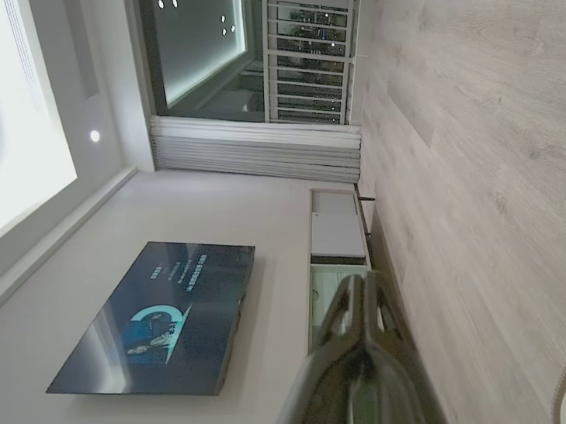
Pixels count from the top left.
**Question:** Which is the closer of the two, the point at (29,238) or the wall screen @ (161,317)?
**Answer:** wall screen @ (161,317)

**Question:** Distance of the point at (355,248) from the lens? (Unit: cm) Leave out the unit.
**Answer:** 228

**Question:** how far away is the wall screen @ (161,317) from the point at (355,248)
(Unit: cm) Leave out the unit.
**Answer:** 114

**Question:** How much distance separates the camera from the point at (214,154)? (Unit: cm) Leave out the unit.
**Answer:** 435

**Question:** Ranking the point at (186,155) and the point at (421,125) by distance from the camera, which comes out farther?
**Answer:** point at (186,155)

